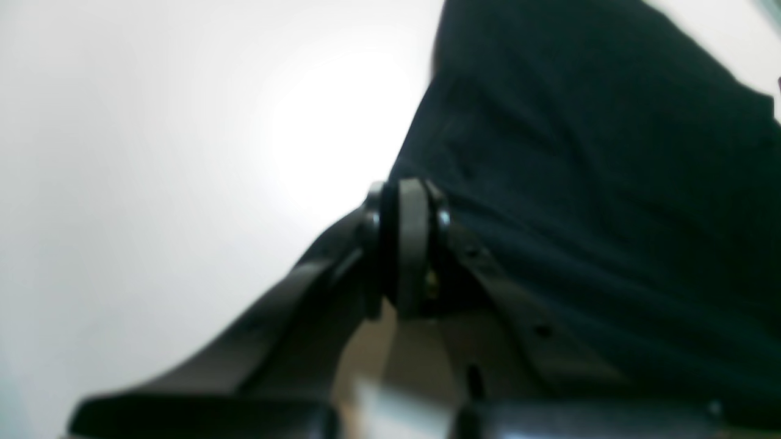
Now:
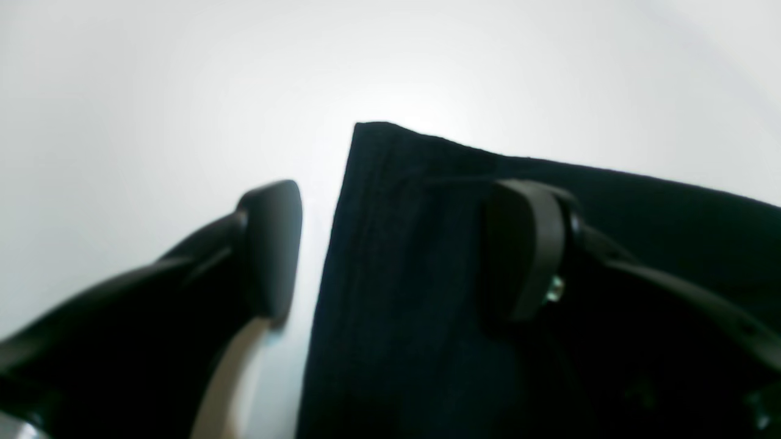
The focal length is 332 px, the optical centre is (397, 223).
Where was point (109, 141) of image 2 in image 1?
out of view
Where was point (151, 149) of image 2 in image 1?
out of view
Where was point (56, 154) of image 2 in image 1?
out of view
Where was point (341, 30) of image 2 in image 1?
out of view
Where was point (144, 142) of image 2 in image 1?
out of view
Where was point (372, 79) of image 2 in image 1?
out of view
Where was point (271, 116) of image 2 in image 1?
out of view
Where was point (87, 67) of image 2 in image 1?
out of view
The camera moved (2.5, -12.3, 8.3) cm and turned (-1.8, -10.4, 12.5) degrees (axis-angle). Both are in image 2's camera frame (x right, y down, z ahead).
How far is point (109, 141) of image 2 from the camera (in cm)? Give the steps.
Match in image 1: out of view, so can't triangulate
Depth by eye ≈ 14.2 cm
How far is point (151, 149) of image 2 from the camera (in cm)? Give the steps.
Match in image 1: out of view, so can't triangulate
Depth by eye ≈ 14.1 cm
